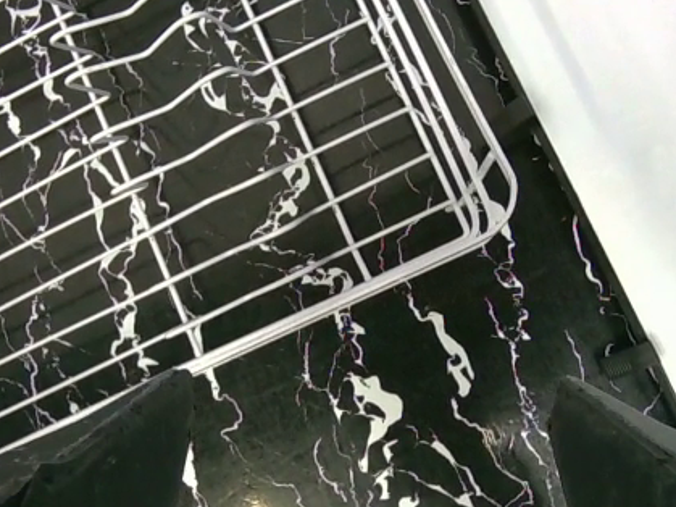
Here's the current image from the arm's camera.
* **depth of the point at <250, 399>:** 38.4 cm
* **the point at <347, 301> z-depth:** 37.8 cm
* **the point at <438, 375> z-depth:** 36.4 cm
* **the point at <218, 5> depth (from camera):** 42.3 cm
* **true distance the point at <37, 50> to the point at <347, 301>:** 27.2 cm
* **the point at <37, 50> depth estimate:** 44.4 cm
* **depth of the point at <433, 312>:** 36.9 cm
